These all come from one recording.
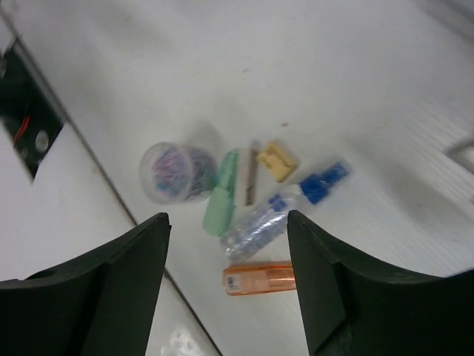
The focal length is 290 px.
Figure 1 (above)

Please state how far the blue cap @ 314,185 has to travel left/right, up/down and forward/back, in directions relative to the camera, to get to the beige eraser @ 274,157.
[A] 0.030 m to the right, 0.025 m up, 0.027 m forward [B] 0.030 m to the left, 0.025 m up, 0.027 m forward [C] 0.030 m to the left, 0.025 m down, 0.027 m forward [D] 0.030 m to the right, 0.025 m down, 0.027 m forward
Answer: B
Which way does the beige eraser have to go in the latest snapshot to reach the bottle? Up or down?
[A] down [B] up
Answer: A
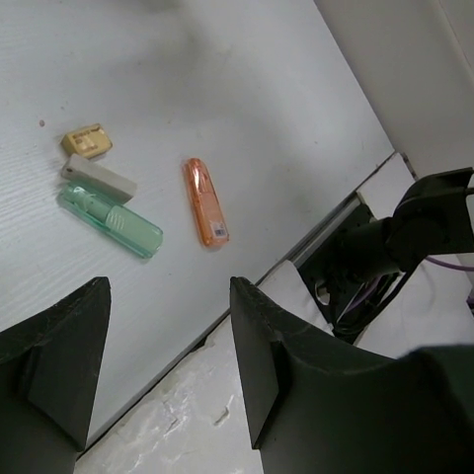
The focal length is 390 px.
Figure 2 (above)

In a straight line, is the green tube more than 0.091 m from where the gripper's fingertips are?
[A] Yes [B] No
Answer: A
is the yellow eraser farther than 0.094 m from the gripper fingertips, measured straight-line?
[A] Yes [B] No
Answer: A
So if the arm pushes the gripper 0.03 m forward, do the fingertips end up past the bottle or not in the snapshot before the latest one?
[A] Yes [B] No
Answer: B
